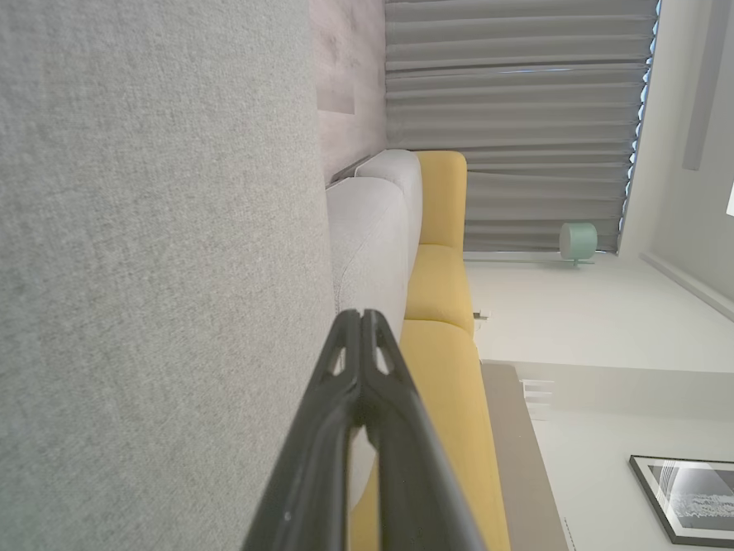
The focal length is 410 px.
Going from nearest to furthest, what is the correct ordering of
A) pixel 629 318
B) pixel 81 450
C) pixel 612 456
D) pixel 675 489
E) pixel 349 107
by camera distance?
pixel 81 450, pixel 675 489, pixel 612 456, pixel 349 107, pixel 629 318

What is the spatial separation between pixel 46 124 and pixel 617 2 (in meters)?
4.06

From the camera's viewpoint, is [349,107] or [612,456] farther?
[349,107]

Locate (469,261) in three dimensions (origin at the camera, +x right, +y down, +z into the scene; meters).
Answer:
(0.895, -0.117, 3.581)

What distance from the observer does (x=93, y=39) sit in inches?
4.84

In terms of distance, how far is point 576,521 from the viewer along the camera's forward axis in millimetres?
1398

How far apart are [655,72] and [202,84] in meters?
3.97

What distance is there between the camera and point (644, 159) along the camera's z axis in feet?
10.81

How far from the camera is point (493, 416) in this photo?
5.222 ft

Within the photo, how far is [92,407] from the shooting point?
0.410ft

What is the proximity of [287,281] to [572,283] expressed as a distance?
317.6 cm

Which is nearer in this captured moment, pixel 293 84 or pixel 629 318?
pixel 293 84

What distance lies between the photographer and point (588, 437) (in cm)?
180.4

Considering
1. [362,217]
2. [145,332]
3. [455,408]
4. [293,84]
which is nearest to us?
[145,332]

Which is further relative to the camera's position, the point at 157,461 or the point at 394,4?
the point at 394,4

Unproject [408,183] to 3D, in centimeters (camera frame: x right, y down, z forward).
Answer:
(19.2, -42.3, 188.5)

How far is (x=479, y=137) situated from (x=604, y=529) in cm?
296.0

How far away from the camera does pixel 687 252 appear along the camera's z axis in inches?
119.95

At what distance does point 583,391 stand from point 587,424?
0.532 ft

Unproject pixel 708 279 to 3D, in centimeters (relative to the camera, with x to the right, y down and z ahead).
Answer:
(237.8, 2.5, 279.0)

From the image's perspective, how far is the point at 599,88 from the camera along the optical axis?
10.639ft

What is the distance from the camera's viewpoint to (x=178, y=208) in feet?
0.53

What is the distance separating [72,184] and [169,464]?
113 millimetres
